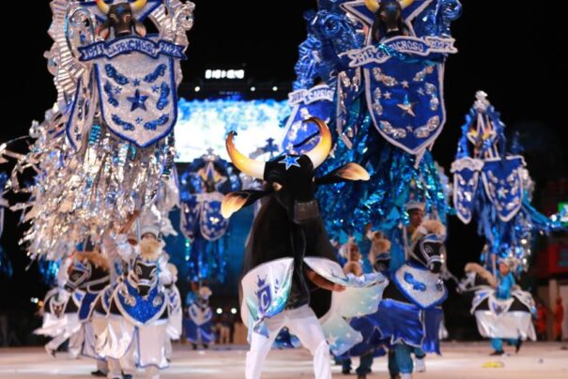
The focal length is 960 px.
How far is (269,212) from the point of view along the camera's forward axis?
7981 millimetres

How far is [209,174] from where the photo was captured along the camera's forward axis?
22.7 metres

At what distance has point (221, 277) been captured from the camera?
78.8 ft

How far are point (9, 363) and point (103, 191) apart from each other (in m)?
6.80

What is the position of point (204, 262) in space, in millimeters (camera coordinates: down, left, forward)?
(1834, 2012, 24183)

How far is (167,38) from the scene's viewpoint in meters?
10.8

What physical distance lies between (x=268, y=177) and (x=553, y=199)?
28.1m

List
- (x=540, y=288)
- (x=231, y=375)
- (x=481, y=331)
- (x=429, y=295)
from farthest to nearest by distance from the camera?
(x=540, y=288)
(x=481, y=331)
(x=231, y=375)
(x=429, y=295)

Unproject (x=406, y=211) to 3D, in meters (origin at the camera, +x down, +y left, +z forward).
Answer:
(0.25, -1.40, 10.94)

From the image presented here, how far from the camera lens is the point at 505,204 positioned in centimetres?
1988

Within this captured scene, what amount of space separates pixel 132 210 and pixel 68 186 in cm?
92

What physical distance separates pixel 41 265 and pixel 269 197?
44.2 ft

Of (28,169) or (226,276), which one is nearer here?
(28,169)

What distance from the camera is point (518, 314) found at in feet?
59.2

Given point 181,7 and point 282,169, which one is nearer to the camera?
point 282,169

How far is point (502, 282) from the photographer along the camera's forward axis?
1814 centimetres

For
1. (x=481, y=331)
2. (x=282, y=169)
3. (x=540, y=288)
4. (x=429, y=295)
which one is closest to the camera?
(x=282, y=169)

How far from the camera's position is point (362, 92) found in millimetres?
10815

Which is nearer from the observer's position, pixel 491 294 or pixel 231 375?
pixel 231 375

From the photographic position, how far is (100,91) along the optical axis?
10191 mm

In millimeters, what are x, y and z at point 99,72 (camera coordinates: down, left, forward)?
(-1256, 1988, 10265)

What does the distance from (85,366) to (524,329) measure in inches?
325

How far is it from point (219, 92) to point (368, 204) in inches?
1032
